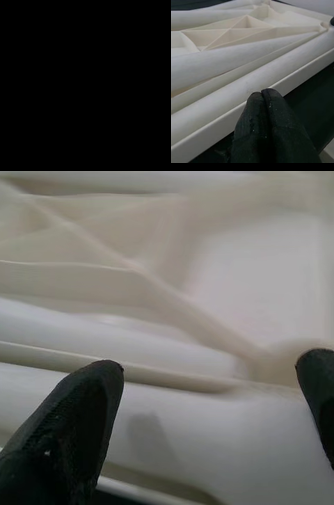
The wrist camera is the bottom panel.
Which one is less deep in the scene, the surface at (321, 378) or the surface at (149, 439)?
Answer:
It's the surface at (321, 378).
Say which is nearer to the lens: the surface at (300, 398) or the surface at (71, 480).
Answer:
The surface at (71, 480) is closer to the camera.
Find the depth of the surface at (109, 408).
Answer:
Approximately 8.9 cm.
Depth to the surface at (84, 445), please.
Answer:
About 7.4 cm from the camera.
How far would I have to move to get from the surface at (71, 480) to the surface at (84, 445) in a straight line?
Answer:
approx 0.9 cm
